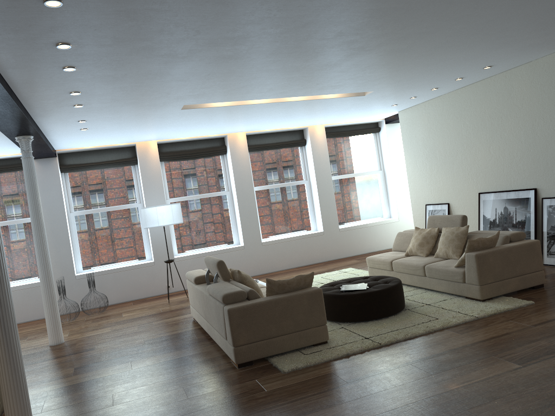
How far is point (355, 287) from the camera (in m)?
5.701
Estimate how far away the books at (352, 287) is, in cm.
569.2
